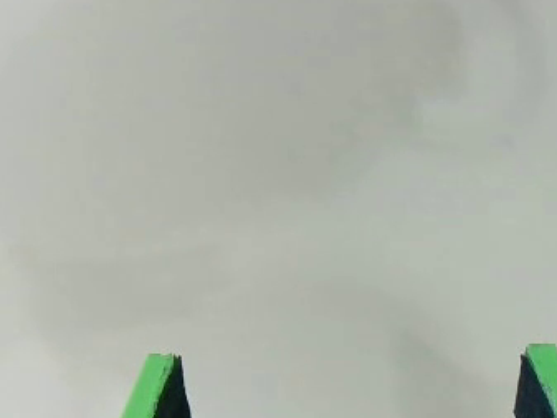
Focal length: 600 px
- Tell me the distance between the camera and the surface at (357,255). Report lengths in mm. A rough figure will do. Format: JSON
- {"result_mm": 263}
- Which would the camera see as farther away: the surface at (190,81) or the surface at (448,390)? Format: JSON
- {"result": "surface at (448,390)"}
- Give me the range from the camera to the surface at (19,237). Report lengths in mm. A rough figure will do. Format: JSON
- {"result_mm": 288}
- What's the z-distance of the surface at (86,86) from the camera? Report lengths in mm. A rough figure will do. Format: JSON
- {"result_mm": 253}
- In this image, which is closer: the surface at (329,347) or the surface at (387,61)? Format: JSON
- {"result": "surface at (387,61)"}
